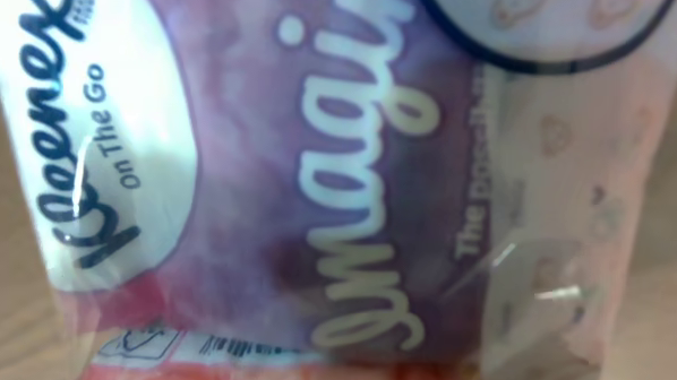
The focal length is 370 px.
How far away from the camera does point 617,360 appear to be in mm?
95

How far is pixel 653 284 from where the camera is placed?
8.9 centimetres

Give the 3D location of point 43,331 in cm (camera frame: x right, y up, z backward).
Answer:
(-11.4, -5.5, -13.8)

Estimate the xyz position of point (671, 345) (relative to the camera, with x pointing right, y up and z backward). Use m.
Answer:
(0.083, -0.039, -0.092)

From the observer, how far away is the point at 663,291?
0.292 feet

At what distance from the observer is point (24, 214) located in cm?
12.6

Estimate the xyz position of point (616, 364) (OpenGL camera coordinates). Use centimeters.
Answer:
(7.2, -4.5, -9.6)

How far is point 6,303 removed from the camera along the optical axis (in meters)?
0.139

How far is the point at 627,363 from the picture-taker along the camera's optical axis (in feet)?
0.311

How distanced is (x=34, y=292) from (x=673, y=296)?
20.0cm

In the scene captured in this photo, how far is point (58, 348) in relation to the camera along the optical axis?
0.456 feet

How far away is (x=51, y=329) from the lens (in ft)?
0.450

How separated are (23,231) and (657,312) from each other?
0.196 meters

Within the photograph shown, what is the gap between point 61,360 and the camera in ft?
0.459
